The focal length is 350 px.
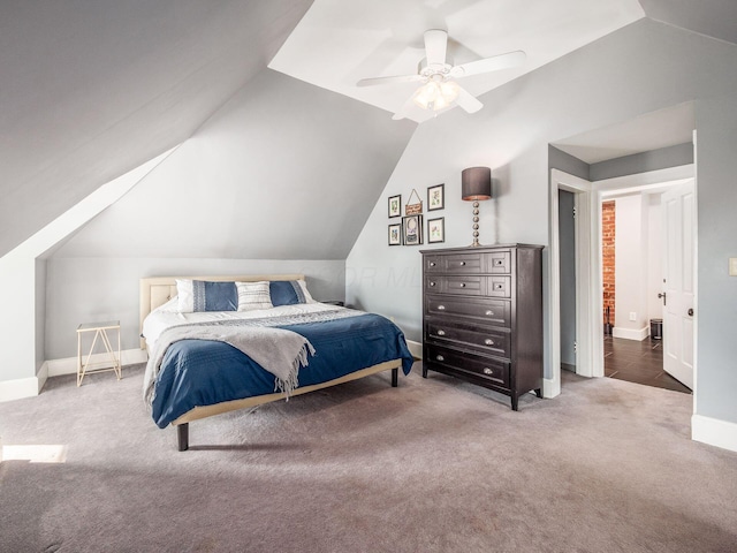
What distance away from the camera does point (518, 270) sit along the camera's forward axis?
2.82m

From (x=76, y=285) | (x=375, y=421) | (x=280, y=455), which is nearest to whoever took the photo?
(x=280, y=455)

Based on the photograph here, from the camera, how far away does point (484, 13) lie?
7.66 feet

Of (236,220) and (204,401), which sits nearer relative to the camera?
(204,401)

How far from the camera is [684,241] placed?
3.22 meters

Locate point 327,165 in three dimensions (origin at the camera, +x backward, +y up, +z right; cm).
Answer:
(-418, 132, -49)

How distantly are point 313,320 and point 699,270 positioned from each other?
2907 mm

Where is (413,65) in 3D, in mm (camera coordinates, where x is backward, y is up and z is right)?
(-2918, 1756, 378)

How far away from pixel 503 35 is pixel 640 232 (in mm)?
4302

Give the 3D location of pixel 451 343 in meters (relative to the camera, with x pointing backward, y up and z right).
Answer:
(-3.31, -0.63, 0.79)

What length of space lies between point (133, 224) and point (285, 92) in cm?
220

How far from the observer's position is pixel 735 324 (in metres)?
2.19

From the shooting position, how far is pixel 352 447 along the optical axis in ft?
7.39

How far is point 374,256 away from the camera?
5086 millimetres

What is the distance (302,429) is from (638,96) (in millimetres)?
3417

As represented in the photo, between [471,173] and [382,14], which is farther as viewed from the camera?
[471,173]

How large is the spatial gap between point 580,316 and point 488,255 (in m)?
1.50

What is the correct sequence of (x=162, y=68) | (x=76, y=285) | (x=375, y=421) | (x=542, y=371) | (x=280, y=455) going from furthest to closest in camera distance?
(x=76, y=285), (x=542, y=371), (x=375, y=421), (x=280, y=455), (x=162, y=68)

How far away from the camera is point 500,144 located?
135 inches

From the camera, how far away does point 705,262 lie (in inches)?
90.3

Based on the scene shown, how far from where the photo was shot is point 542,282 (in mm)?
3129

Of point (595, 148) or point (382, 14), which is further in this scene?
point (595, 148)

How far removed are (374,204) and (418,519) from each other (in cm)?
397
